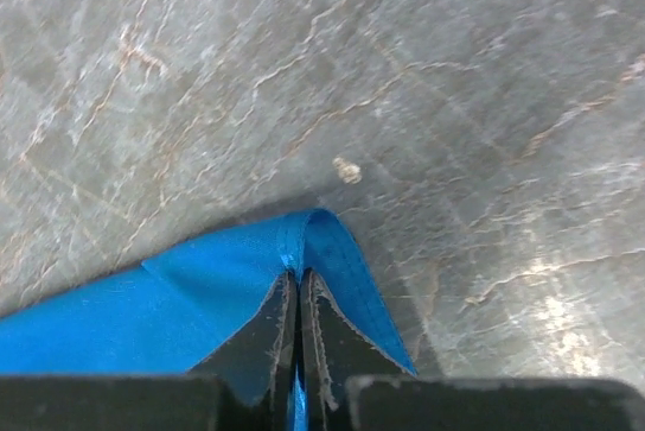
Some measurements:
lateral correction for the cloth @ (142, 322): left
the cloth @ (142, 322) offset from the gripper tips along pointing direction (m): 0.017
